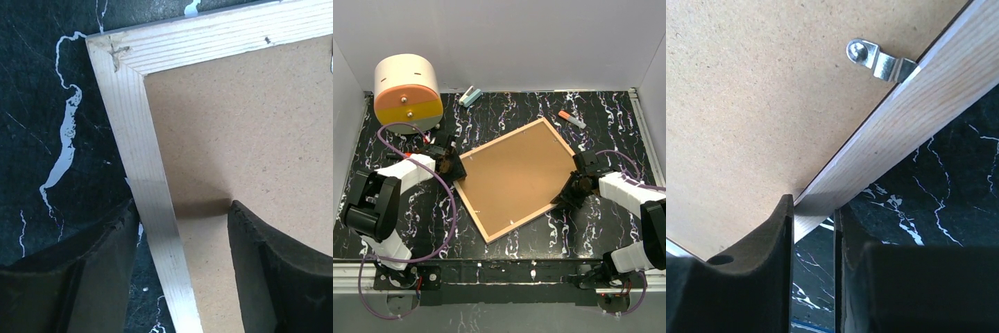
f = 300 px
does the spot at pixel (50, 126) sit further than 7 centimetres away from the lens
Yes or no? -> yes
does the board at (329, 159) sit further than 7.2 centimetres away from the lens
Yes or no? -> yes
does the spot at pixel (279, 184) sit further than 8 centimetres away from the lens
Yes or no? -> yes
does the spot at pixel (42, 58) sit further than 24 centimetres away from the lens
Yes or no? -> no
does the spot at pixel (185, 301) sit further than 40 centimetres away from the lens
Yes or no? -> no
